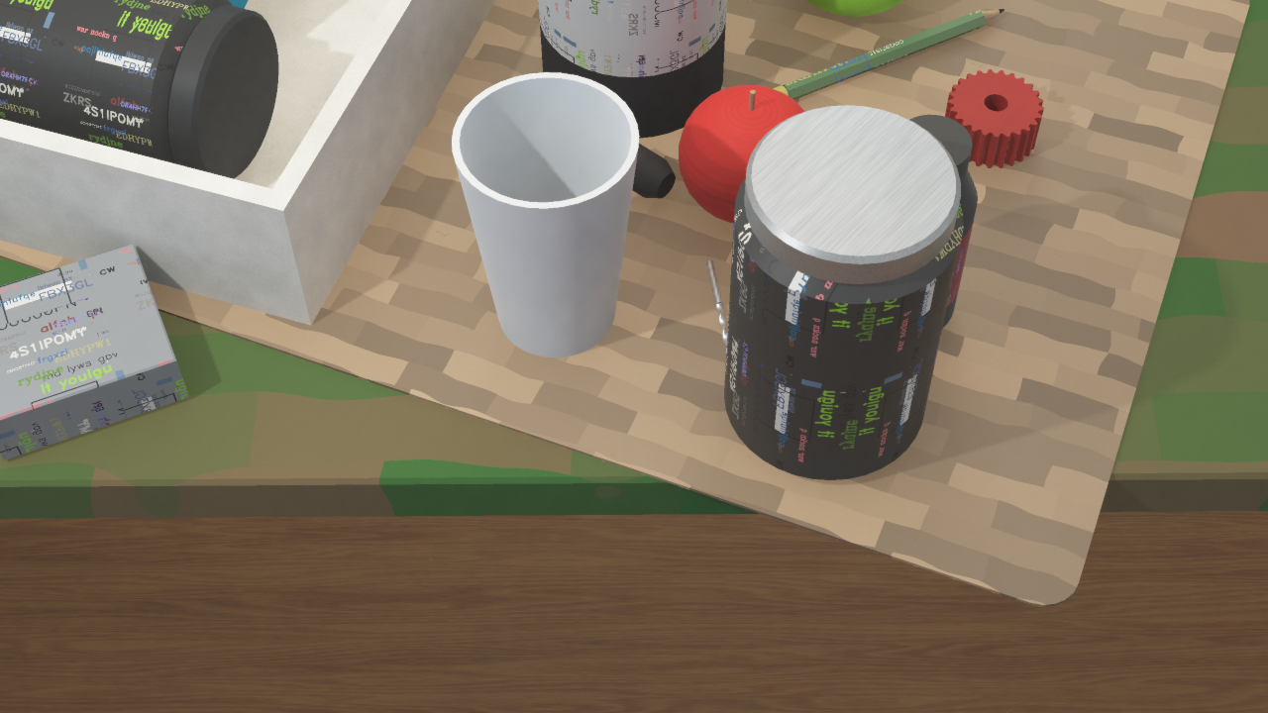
### Along whichever side is longest, how long is the cup seen at (549, 243)? Roughly is fine.
120mm

### check: width of the cup seen at (549, 243) < 27mm? Reply YES or NO.
NO

### Based on this photo, what's the distance between the cup seen at (549, 243) and the jar seen at (143, 76)? Roughly is fine.
203mm

### The pencil seen at (888, 53) — depth? Roughly is fine.
872mm

